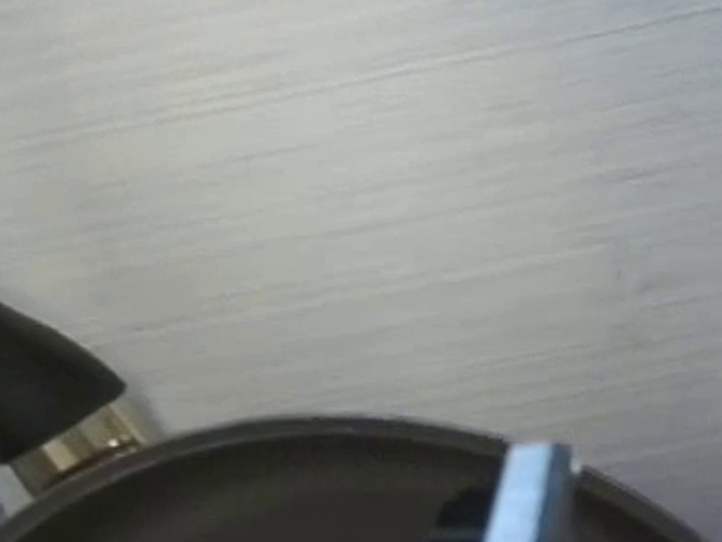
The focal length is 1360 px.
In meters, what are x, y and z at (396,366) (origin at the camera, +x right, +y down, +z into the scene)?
(0.012, 0.031, 0.451)

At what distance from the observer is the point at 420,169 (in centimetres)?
43.6

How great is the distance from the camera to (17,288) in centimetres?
47.3

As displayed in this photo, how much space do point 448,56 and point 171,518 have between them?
16.8 cm

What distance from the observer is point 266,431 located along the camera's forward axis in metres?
0.413

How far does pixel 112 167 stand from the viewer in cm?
45.8

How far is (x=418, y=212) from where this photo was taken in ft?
1.439

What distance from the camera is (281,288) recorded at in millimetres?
454

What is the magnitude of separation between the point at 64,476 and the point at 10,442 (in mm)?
17

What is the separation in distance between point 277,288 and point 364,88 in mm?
71

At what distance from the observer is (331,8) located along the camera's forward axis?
43.2cm

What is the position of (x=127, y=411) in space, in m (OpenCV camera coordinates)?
(-0.066, 0.042, 0.426)

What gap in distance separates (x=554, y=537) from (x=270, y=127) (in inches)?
12.69

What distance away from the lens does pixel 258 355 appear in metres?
0.460

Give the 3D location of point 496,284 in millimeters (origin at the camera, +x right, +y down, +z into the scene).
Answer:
(43, 4, 437)

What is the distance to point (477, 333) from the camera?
442 millimetres
